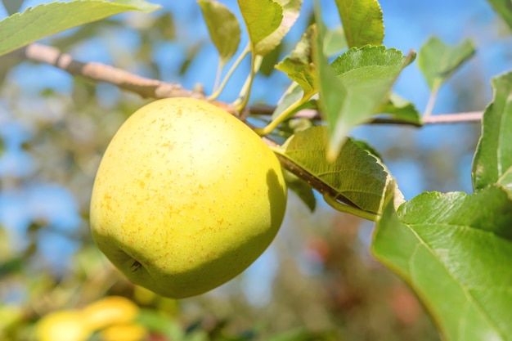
Is the small green apple at (186, 198)'s width bigger than 3 inches? Format: JSON Answer: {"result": false}
Report the depth value at the leaf stem at (281, 117). (in inches) Format: JSON Answer: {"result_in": 12}
How far does the small green apple at (186, 198) lie from the point of view of this shot? (in inches) Format: JSON Answer: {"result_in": 10}
